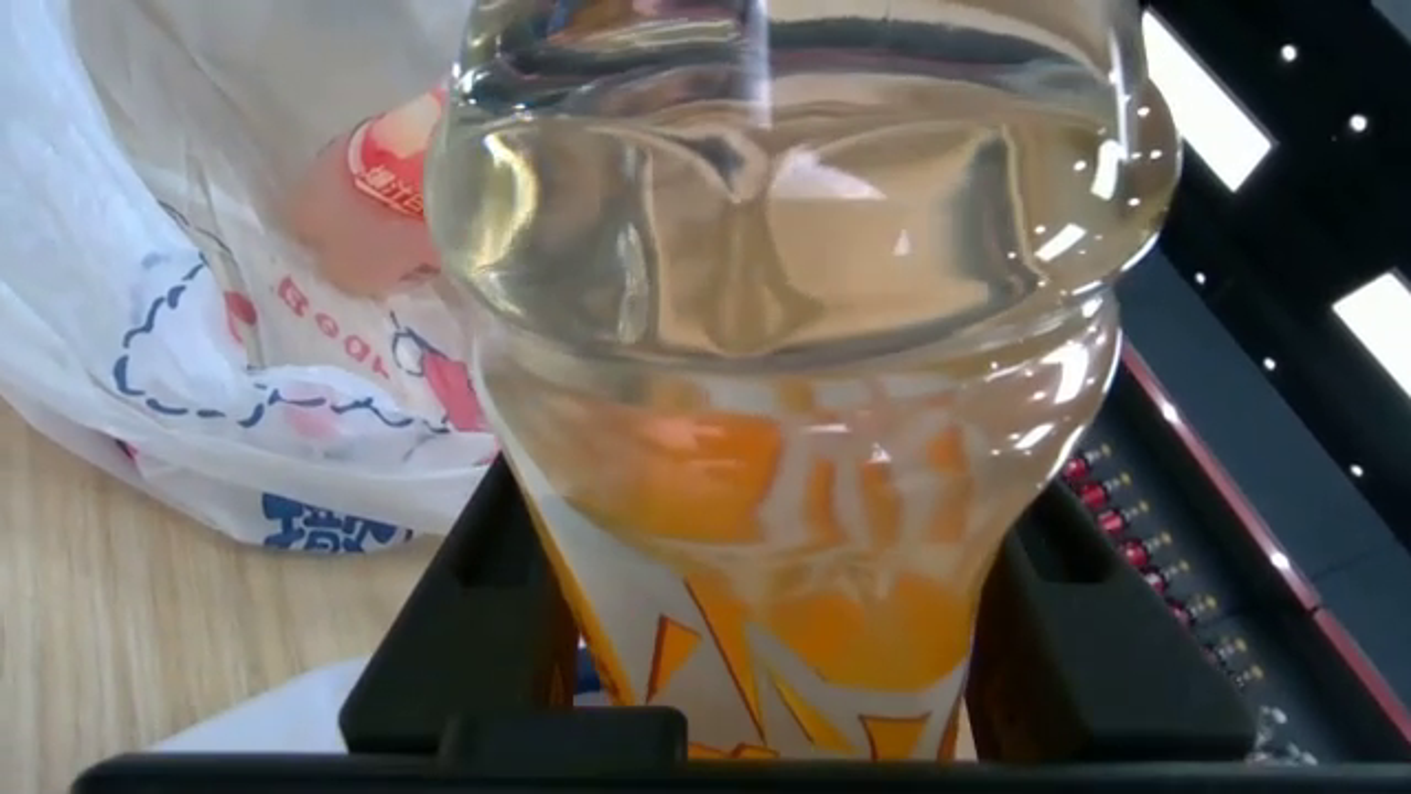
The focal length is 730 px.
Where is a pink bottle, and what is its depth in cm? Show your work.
Position in the image: (356, 208)
Edges: (361, 294), (368, 120)
Size in the image = sqrt((368 - 361)^2 + (294 - 120)^2) = 174 px
Physical size: about 6.9 cm
Distance from the camera = focal length * physical size / size in the image = 730 * 6.9 / 174 = 28.9 cm
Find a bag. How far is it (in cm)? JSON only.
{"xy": [256, 393], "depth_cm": 17.0}
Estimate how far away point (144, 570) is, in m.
0.169
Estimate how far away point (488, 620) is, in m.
0.076
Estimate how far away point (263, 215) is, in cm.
27.8
